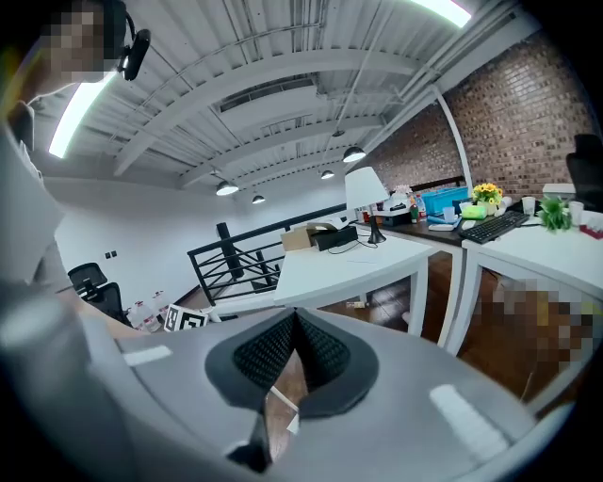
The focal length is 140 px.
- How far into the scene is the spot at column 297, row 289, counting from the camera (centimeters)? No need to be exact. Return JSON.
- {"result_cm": 46}
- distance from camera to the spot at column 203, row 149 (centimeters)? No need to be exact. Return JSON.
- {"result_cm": 248}
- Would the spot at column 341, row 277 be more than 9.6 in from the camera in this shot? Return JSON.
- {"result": true}
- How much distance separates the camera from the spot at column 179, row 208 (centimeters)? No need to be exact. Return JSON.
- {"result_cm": 298}
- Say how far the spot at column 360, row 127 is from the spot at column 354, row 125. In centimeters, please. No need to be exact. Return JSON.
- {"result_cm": 15}
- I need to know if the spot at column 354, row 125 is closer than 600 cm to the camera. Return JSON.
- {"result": true}
